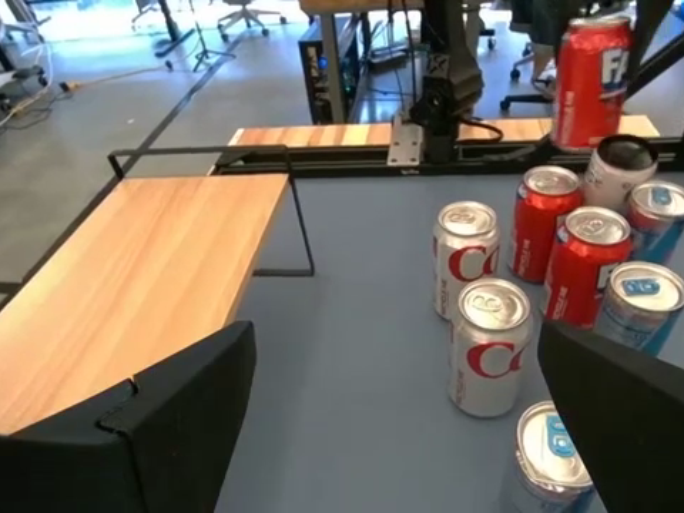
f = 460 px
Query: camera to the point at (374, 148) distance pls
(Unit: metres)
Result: 0.816 m
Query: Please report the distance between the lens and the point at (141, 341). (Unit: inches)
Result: 13.1 in
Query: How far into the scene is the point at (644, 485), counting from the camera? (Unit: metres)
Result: 0.072 m
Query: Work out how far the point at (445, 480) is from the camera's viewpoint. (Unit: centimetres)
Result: 37.8 cm
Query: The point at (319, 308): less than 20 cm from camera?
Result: no
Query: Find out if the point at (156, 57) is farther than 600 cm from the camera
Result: no
